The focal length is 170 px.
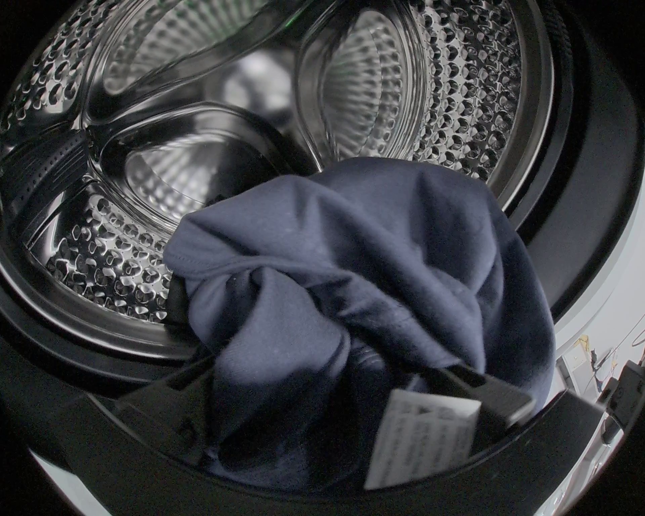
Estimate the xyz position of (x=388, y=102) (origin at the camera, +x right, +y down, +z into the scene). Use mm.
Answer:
(103, -239, 204)

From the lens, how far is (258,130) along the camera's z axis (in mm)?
175

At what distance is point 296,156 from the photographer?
0.709ft

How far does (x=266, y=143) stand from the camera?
0.190 m

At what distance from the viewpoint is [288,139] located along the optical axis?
0.638 ft

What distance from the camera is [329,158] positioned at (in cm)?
24.2

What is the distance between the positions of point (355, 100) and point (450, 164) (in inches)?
6.60

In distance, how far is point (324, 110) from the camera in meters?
0.190

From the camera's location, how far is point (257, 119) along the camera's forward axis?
6.50 inches

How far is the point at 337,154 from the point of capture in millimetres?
251

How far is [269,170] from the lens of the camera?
21.6 centimetres

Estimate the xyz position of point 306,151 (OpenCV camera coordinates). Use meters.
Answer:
(-0.021, -0.145, 0.215)

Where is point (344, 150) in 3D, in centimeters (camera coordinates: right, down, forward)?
(3.6, -16.9, 24.9)
